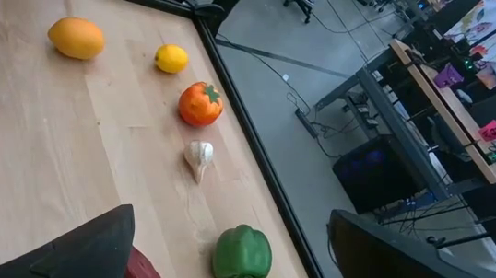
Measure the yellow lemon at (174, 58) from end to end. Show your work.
Physical size ≈ 6.1 cm
Edges: (155, 58), (187, 58)
Size in the image = 187 - 155 = 32 px
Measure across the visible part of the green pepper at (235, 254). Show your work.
Physical size ≈ 7.7 cm
Edges: (216, 248), (270, 265)
Size in the image = √((270 - 216)² + (265 - 248)²) = 57 px
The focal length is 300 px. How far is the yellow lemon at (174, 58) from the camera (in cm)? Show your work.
Distance from the camera = focal length × physical size / size in the image = 300 × 6.1 / 32 = 57.2 cm
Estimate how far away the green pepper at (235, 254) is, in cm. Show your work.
Distance from the camera = focal length × physical size / size in the image = 300 × 7.7 / 57 = 40.5 cm
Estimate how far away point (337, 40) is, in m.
4.301
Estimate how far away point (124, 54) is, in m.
0.544
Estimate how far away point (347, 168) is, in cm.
245.2
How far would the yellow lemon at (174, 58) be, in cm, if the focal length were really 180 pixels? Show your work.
Distance from the camera = focal length × physical size / size in the image = 180 × 6.1 / 32 = 34.3 cm
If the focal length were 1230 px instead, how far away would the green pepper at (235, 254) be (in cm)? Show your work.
Distance from the camera = focal length × physical size / size in the image = 1230 × 7.7 / 57 = 166.2 cm
